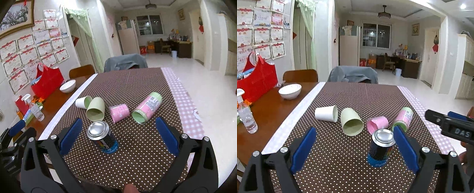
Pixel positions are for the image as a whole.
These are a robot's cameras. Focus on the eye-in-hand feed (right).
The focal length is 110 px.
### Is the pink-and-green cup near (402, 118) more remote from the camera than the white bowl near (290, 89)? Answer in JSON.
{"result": false}

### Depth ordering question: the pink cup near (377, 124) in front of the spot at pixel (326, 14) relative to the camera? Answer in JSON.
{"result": true}

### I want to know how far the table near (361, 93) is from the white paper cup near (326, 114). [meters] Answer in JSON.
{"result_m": 0.350}

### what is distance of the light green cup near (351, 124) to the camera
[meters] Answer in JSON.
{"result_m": 0.436}

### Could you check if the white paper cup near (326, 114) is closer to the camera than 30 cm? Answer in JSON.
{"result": false}

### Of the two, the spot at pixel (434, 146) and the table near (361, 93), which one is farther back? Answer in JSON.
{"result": "table near (361, 93)"}

